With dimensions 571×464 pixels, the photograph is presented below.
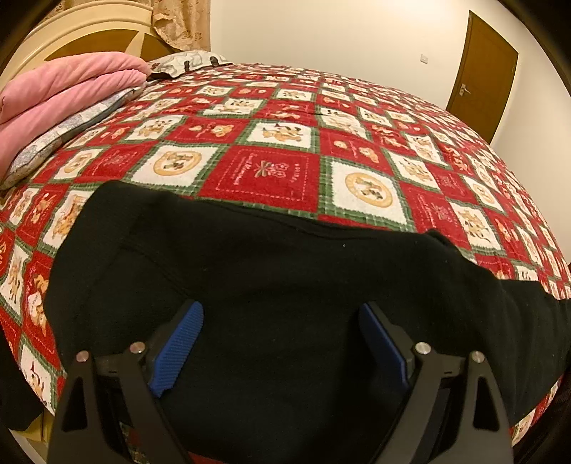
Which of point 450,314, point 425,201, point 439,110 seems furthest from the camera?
point 439,110

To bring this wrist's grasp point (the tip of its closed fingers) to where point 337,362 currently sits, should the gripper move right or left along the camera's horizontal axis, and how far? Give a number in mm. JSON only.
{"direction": "right", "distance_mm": 28}

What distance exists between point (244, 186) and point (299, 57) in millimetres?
2035

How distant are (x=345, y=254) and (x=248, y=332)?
2.60 inches

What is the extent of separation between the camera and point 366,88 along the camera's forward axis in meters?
0.706

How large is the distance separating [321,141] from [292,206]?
134mm

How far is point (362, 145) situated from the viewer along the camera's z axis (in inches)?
10.29

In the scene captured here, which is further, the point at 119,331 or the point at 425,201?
the point at 425,201

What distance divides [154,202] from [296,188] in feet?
0.362

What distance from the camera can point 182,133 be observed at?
0.238 m

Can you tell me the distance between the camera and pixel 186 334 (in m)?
0.083

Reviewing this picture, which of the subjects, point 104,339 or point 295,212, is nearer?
point 104,339

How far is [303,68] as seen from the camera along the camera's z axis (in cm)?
95.3

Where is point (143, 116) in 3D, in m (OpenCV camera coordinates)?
(-0.253, -0.238, 0.299)

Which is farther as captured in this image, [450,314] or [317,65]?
[317,65]

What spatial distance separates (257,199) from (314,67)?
80.96 inches

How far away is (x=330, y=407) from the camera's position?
0.251 ft

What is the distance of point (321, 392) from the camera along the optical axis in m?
0.081

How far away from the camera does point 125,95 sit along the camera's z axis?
0.390 metres

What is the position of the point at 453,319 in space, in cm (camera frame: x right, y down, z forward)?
(10.3, 4.5, 9.3)

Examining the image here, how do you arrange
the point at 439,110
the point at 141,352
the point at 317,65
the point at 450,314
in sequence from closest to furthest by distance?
the point at 141,352 < the point at 450,314 < the point at 439,110 < the point at 317,65

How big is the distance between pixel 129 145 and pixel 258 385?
309 millimetres

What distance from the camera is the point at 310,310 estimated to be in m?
0.104

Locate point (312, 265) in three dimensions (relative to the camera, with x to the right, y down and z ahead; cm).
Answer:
(1.7, 1.1, 11.4)

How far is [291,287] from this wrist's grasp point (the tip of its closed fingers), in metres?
0.027

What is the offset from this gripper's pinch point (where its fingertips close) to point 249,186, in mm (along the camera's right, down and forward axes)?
(-24, -81, 43)

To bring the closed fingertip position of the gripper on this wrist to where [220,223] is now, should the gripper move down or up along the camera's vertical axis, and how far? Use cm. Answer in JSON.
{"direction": "up", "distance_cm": 4.5}
